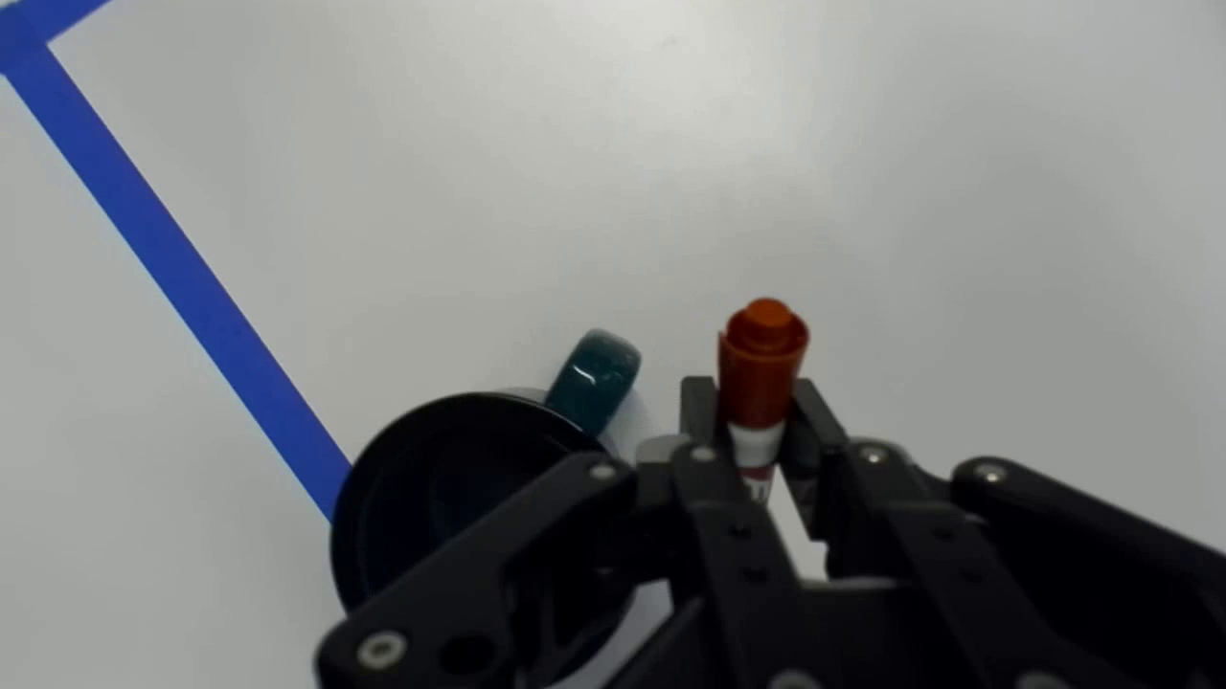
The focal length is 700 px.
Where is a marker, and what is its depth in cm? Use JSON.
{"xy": [763, 343], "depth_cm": 14.7}
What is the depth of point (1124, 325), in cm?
32.0
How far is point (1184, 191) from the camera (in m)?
0.318
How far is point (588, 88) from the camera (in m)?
0.319
